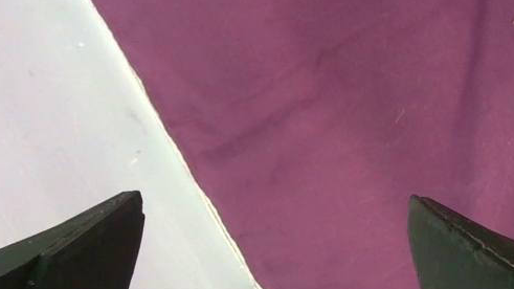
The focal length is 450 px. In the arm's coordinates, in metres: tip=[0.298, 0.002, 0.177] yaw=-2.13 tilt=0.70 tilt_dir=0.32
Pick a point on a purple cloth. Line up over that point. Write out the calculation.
Purple cloth: pixel (455, 48)
Going straight down, the gripper lands at: (421, 81)
Gap right in the image ≈ 0.017 m
Gap up in the image ≈ 0.022 m
Image right, in the arm's axes = (cos(yaw), sin(yaw)) = (cos(-2.13), sin(-2.13)) = (-0.531, -0.848)
Image up, in the arm's axes = (-sin(yaw), cos(yaw)) = (0.848, -0.531)
Move = gap right × image right + gap up × image up = 0.017 × (-0.531, -0.848) + 0.022 × (0.848, -0.531) = (0.010, -0.026) m
Target = tip + move = (0.298, 0.002) + (0.010, -0.026) = (0.308, -0.024) m
Length of the move = √(0.010² + (-0.026)²) = 0.028 m
Lined up before moving (within 0.02 m)? 0.028 ≥ 0.02, so no
